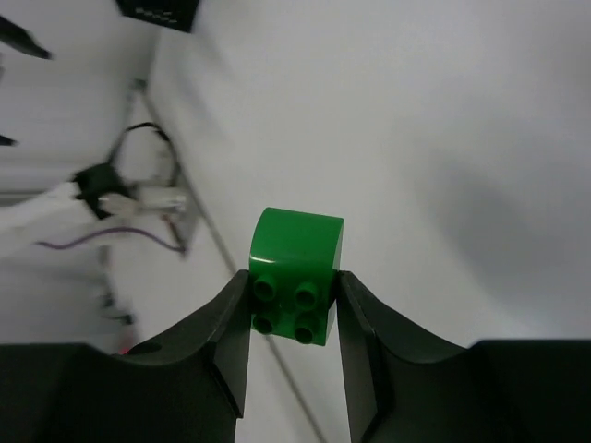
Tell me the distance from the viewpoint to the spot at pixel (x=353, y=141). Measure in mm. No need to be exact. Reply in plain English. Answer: Its depth is about 369 millimeters.
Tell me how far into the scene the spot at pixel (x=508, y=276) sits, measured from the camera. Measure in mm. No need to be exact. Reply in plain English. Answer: The camera is 267 millimeters from the spot at pixel (x=508, y=276).
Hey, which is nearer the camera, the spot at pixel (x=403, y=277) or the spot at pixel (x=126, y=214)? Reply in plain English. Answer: The spot at pixel (x=403, y=277) is nearer.
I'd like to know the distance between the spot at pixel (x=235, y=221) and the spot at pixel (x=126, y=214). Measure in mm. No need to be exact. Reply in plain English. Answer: Somewhere around 202 millimeters.
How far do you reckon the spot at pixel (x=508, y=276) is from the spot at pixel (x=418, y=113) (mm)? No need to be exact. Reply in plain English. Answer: Around 151 millimeters.
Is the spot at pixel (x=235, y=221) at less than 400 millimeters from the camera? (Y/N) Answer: N
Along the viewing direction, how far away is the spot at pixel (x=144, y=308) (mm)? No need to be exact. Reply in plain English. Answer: Roughly 902 millimeters from the viewpoint.
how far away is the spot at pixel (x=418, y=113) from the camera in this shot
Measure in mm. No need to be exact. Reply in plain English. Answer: The camera is 311 millimeters from the spot at pixel (x=418, y=113).
